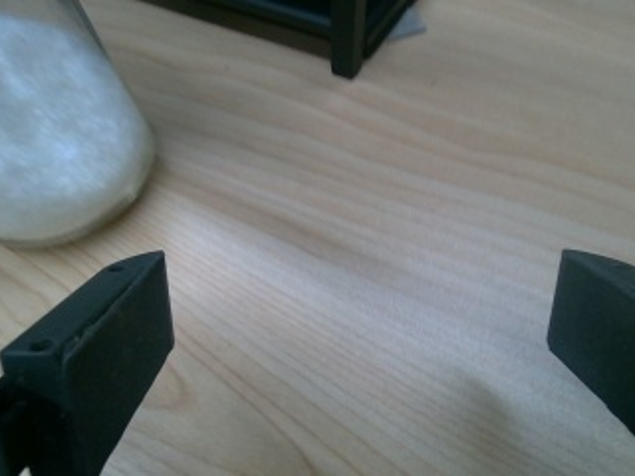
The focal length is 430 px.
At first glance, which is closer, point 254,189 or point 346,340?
point 346,340

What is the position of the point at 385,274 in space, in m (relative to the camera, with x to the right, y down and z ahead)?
(0.028, 0.015, 0.174)

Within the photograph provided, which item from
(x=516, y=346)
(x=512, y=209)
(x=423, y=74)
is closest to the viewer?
(x=516, y=346)

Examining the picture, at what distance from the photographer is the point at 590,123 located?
0.709ft

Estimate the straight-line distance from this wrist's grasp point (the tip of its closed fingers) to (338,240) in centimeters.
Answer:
7.2

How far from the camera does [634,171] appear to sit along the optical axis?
0.20 meters

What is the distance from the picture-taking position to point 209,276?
6.89 inches

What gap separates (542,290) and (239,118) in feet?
0.54

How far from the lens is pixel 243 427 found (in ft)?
0.47

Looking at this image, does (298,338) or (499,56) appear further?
(499,56)

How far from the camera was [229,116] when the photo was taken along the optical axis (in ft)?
0.75

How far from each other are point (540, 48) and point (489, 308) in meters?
0.17

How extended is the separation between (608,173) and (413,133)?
0.298 ft

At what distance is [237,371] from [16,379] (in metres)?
0.10

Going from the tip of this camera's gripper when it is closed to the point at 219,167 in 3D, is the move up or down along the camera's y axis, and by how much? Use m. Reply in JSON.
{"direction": "up", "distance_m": 0.043}

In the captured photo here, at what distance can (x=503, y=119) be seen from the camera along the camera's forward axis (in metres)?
0.22

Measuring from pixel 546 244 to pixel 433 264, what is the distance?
0.161 ft

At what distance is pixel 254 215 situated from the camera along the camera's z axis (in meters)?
0.19

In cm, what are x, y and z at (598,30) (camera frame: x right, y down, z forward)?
(17.0, -12.6, 26.1)

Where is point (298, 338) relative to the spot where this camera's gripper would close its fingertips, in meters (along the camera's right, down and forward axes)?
(-0.016, 0.029, 0.048)

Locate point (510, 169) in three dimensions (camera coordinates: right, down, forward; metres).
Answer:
(0.091, -0.032, 0.202)

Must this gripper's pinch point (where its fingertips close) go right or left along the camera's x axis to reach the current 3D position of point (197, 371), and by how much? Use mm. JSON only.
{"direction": "left", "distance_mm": 52}

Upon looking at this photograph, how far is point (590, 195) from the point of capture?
0.19 metres

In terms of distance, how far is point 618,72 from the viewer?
0.24 meters

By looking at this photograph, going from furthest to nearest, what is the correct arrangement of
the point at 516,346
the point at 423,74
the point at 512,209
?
the point at 423,74 > the point at 512,209 > the point at 516,346

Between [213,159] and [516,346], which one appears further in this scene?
[213,159]

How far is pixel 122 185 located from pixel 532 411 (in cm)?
18.0
